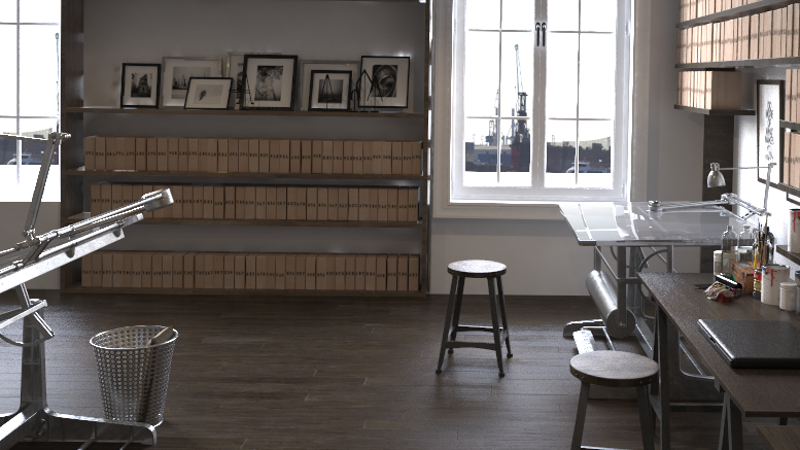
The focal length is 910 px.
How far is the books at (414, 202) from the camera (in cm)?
636.0
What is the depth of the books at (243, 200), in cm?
634.2
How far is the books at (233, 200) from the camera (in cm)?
633.6
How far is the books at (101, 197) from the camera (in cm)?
631.7
